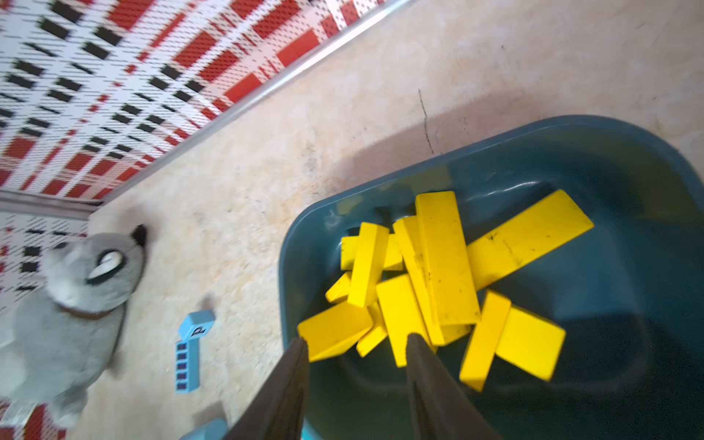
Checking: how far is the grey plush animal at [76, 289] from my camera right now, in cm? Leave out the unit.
34.4

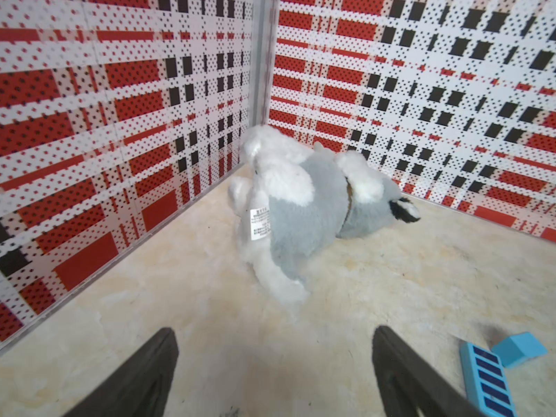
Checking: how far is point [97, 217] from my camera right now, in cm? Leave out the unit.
27.9

